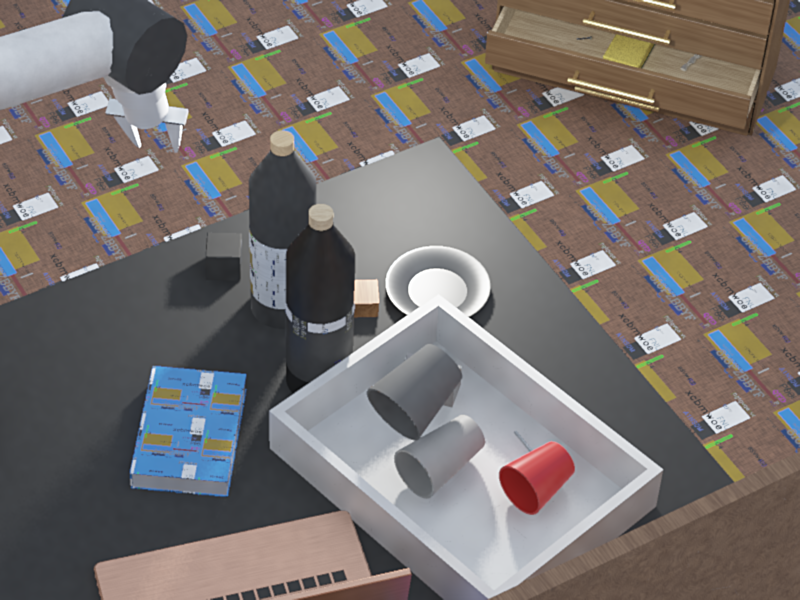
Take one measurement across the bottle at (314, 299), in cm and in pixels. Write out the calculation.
Real size ≈ 8.7 cm
Edges: (285, 299), (354, 299)
Size in the image = 354 - 285 = 69 px
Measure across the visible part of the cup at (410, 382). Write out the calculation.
Real size ≈ 7.4 cm
Edges: (396, 368), (438, 410)
Size in the image = sqrt((438 - 396)^2 + (410 - 368)^2) = 59 px
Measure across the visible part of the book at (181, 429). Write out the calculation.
Real size ≈ 12.6 cm
Edges: (141, 423), (237, 439)
Size in the image = sqrt((237 - 141)^2 + (439 - 423)^2) = 97 px
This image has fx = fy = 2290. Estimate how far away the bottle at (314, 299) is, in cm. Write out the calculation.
Distance = focal length * real size / size in the image = 2290 * 8.7 / 69 = 288.7 cm
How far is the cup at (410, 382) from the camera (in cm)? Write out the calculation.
Distance = focal length * real size / size in the image = 2290 * 7.4 / 59 = 287.2 cm
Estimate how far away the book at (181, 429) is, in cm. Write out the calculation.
Distance = focal length * real size / size in the image = 2290 * 12.6 / 97 = 297.5 cm
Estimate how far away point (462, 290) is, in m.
3.15
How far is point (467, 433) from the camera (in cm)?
289.9
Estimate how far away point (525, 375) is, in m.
2.96
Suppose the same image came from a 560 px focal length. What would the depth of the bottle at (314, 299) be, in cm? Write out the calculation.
Distance = focal length * real size / size in the image = 560 * 8.7 / 69 = 70.6 cm
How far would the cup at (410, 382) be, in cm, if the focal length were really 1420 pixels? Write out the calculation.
Distance = focal length * real size / size in the image = 1420 * 7.4 / 59 = 178.1 cm
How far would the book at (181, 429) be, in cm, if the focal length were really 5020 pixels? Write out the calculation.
Distance = focal length * real size / size in the image = 5020 * 12.6 / 97 = 652.1 cm
